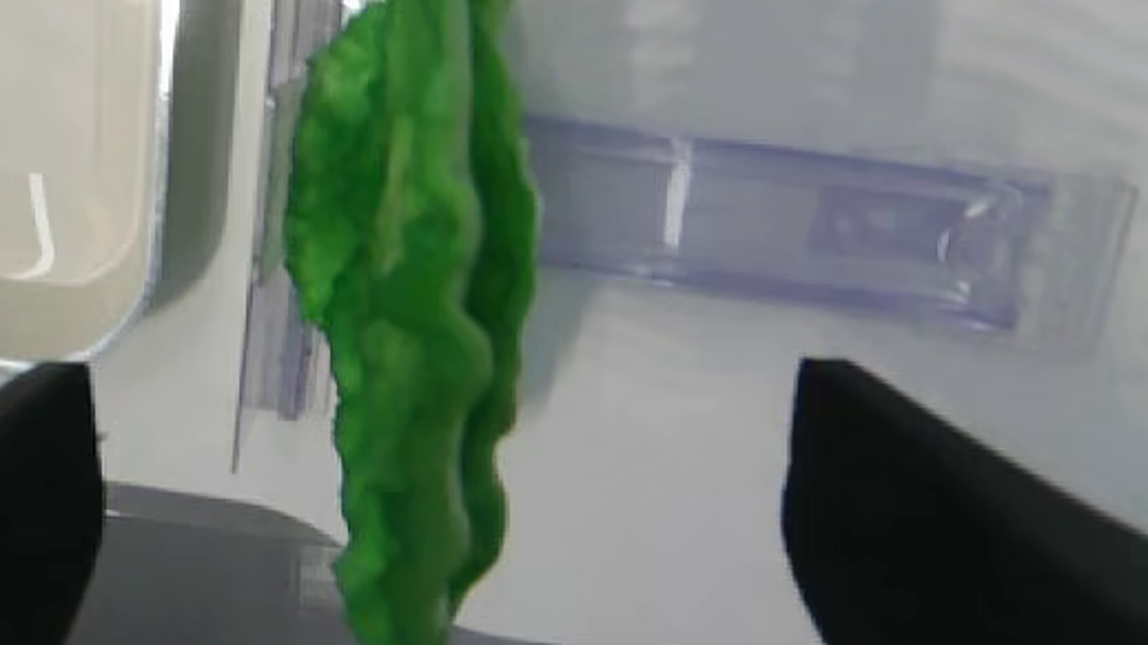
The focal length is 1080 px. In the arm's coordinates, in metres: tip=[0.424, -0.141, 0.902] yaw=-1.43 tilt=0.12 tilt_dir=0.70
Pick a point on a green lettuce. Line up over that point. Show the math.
Green lettuce: pixel (404, 353)
Going straight down, the gripper lands at: (441, 432)
Gap right in the image ≈ -0.004 m
Gap up in the image ≈ 0.010 m
Image right, in the arm's axes = (cos(yaw), sin(yaw)) = (cos(-1.43), sin(-1.43)) = (0.140, -0.990)
Image up, in the arm's axes = (-sin(yaw), cos(yaw)) = (0.990, 0.140)
Move = gap right × image right + gap up × image up = -0.004 × (0.140, -0.990) + 0.010 × (0.990, 0.140) = (0.009, 0.005) m
New position = tip + move = (0.424, -0.141) + (0.009, 0.005) = (0.433, -0.136) m
Distance to move = √(0.009² + 0.005²) = 0.010 m
Lined up to begin with (within 0.02 m)? 0.010 < 0.02, so yes
